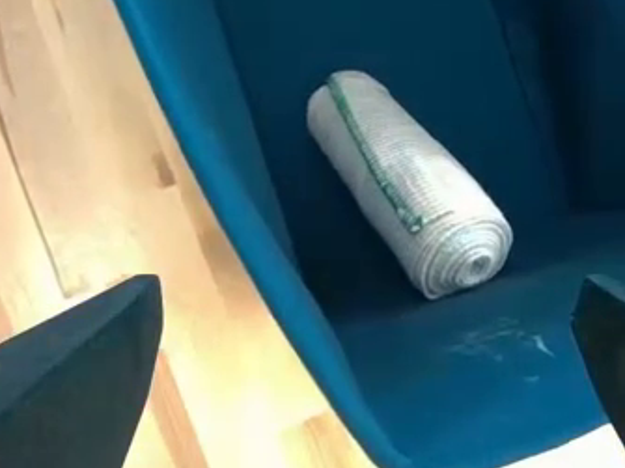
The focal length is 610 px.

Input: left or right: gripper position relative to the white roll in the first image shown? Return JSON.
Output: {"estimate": "left"}
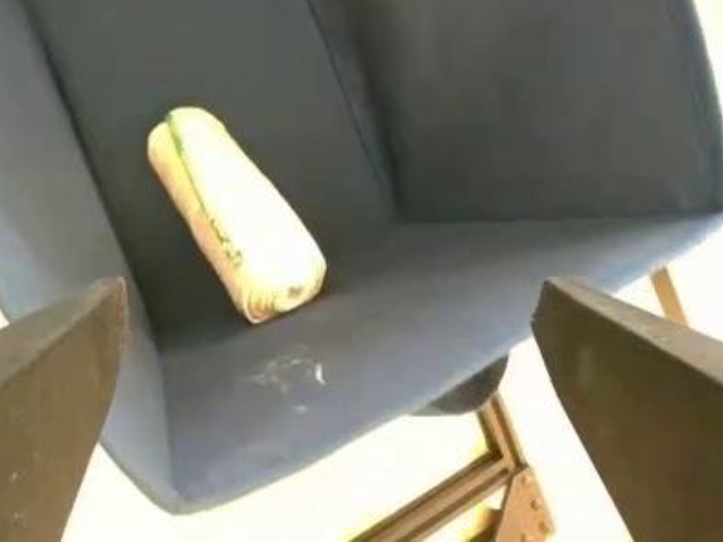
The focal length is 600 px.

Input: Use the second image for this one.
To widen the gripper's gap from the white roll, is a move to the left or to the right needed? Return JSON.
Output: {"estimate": "right"}
